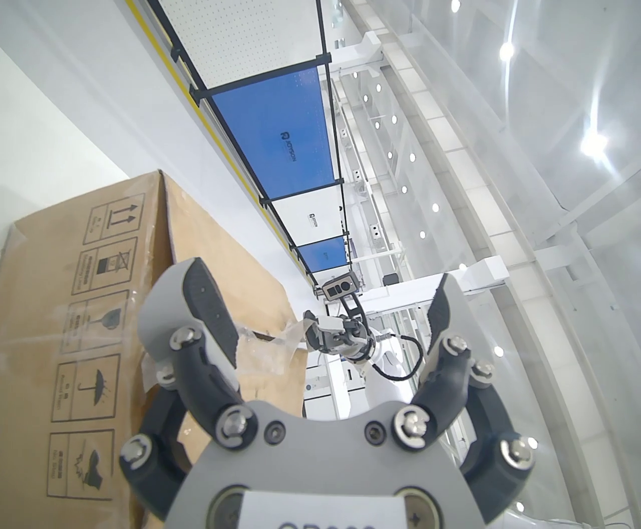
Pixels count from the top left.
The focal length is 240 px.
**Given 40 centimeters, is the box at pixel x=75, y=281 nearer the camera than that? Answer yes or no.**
Yes.

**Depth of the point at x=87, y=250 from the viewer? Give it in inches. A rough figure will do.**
Around 6 inches.

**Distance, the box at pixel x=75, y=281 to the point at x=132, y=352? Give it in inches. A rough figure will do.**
Around 3 inches.

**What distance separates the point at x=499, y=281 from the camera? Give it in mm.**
Around 4728 millimeters.

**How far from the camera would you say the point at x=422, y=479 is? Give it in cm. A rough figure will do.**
Around 5 centimeters.

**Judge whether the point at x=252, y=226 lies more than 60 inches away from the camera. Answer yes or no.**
Yes.

